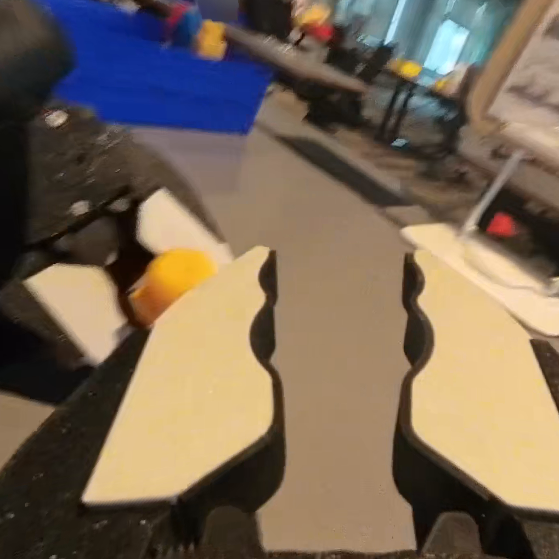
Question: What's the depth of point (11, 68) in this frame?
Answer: Close to 13.8 cm.

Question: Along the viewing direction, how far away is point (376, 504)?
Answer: That's 22.5 cm.

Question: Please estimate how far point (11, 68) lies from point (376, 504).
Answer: Just about 23.4 cm.

